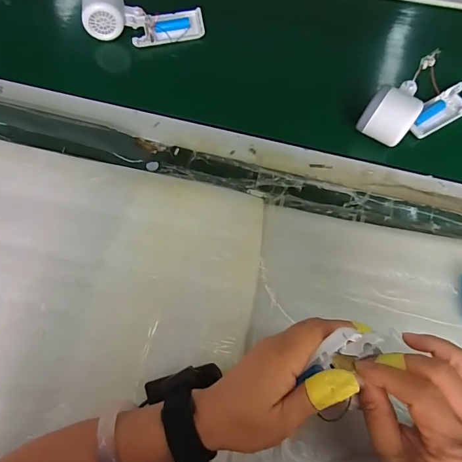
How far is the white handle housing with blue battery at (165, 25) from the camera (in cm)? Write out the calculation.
Edges: (127, 25), (202, 14)
True size ≈ 11.1 cm
Size in the image = √((202 - 127)² + (25 - 14)²) = 76 px
Focal length ≈ 370 px
Depth = focal length · true size / size in the image = 370 · 11.1 / 76 = 54.0 cm
